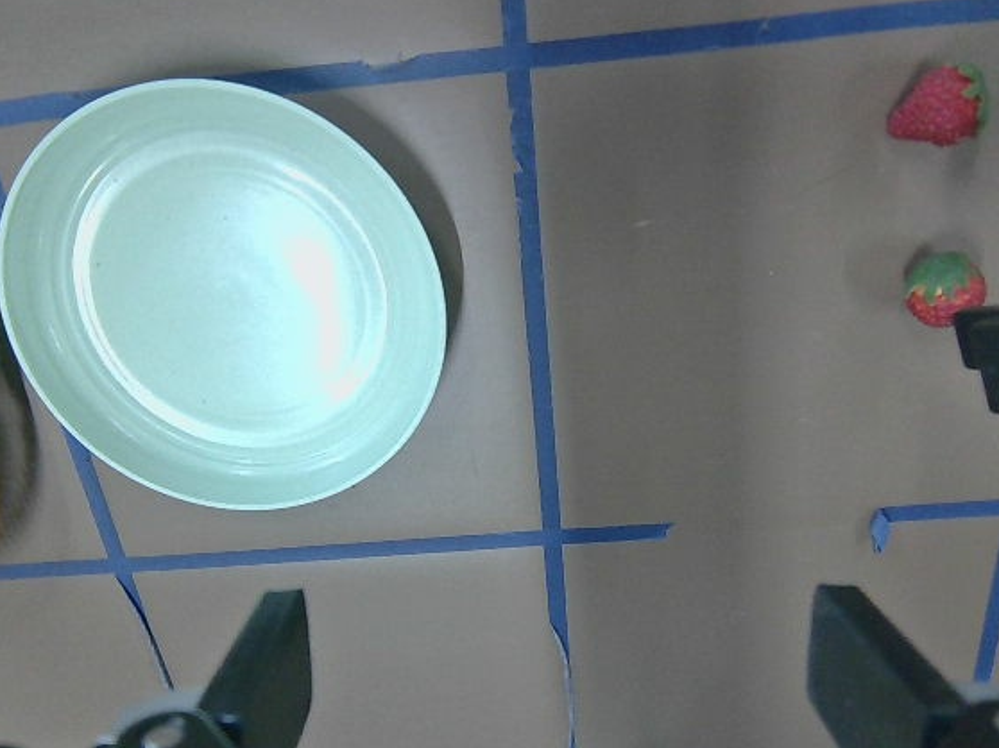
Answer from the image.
The width of the plate is 7.7 inches.
From the lens, the plate is about 14.6 inches away.
